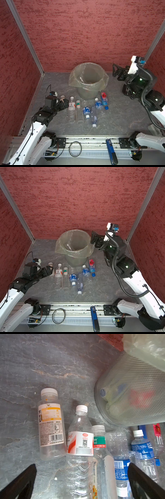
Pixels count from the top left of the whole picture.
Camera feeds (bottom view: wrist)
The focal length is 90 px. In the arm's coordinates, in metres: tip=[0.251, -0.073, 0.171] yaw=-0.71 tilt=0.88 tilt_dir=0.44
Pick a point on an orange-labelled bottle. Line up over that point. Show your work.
Orange-labelled bottle: pixel (51, 425)
Spot straight below the gripper: (58, 457)
Gap right in the picture ≈ -0.021 m
Gap up in the picture ≈ 0.060 m
Picture right, in the arm's axes = (cos(yaw), sin(yaw)) = (cos(-0.71), sin(-0.71)) = (0.758, -0.652)
Picture up, in the arm's axes = (-sin(yaw), cos(yaw)) = (0.652, 0.758)
Move = gap right × picture right + gap up × picture up = -0.021 × (0.758, -0.652) + 0.060 × (0.652, 0.758) = (0.023, 0.059) m
Goal = tip + move = (0.251, -0.073) + (0.023, 0.059) = (0.274, -0.014) m
Length of the move = √(0.023² + 0.059²) = 0.063 m
Lined up before the move (within 0.02 m)? 0.063 ≥ 0.02, so no
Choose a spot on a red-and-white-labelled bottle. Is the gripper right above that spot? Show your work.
Red-and-white-labelled bottle: pixel (80, 442)
Spot straight below the gripper: (58, 457)
Gap right in the picture ≈ 0.045 m
Gap up in the picture ≈ 0.029 m
Picture right, in the arm's axes = (cos(yaw), sin(yaw)) = (cos(-0.71), sin(-0.71)) = (0.758, -0.652)
Picture up, in the arm's axes = (-sin(yaw), cos(yaw)) = (0.652, 0.758)
Move = gap right × picture right + gap up × picture up = 0.045 × (0.758, -0.652) + 0.029 × (0.652, 0.758) = (0.053, -0.007) m
Goal = tip + move = (0.251, -0.073) + (0.053, -0.007) = (0.304, -0.080) m
Length of the move = √(0.053² + (-0.007)²) = 0.053 m
Lined up (within 0.02 m)? 0.053 ≥ 0.02, so no
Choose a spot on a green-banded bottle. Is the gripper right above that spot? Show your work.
Green-banded bottle: pixel (99, 441)
Spot straight below the gripper: (58, 457)
Gap right in the picture ≈ 0.109 m
Gap up in the picture ≈ 0.034 m
Picture right, in the arm's axes = (cos(yaw), sin(yaw)) = (cos(-0.71), sin(-0.71)) = (0.758, -0.652)
Picture up, in the arm's axes = (-sin(yaw), cos(yaw)) = (0.652, 0.758)
Move = gap right × picture right + gap up × picture up = 0.109 × (0.758, -0.652) + 0.034 × (0.652, 0.758) = (0.105, -0.045) m
Goal = tip + move = (0.251, -0.073) + (0.105, -0.045) = (0.356, -0.118) m
Length of the move = √(0.105² + (-0.045)²) = 0.114 m
Lined up (within 0.02 m)? 0.114 ≥ 0.02, so no
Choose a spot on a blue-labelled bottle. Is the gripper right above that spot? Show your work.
Blue-labelled bottle: pixel (142, 448)
Spot straight below the gripper: (58, 457)
Gap right in the picture ≈ 0.282 m
Gap up in the picture ≈ 0.016 m
Picture right, in the arm's axes = (cos(yaw), sin(yaw)) = (cos(-0.71), sin(-0.71)) = (0.758, -0.652)
Picture up, in the arm's axes = (-sin(yaw), cos(yaw)) = (0.652, 0.758)
Move = gap right × picture right + gap up × picture up = 0.282 × (0.758, -0.652) + 0.016 × (0.652, 0.758) = (0.224, -0.172) m
Goal = tip + move = (0.251, -0.073) + (0.224, -0.172) = (0.475, -0.245) m
Length of the move = √(0.224² + (-0.172)²) = 0.282 m
Lined up (within 0.02 m)? 0.282 ≥ 0.02, so no
